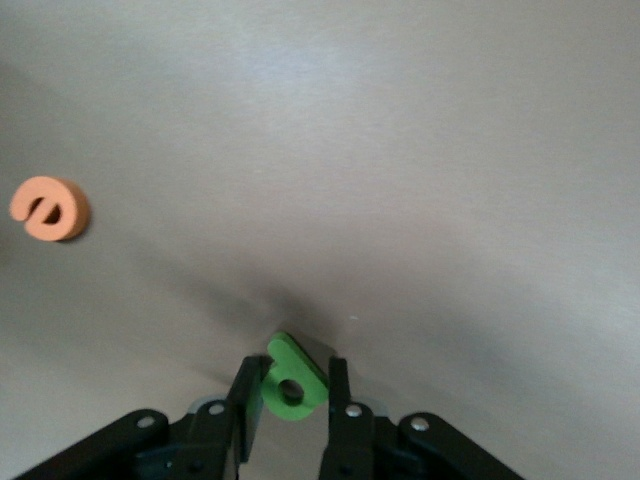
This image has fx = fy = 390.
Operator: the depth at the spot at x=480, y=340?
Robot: 15.6 cm, roughly.
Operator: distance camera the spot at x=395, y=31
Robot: Roughly 14.2 cm from the viewpoint.
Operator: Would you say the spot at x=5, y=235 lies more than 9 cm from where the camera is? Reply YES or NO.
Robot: YES
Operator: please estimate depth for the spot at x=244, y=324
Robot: Approximately 16.1 cm.
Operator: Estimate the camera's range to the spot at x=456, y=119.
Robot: About 14.5 cm from the camera.
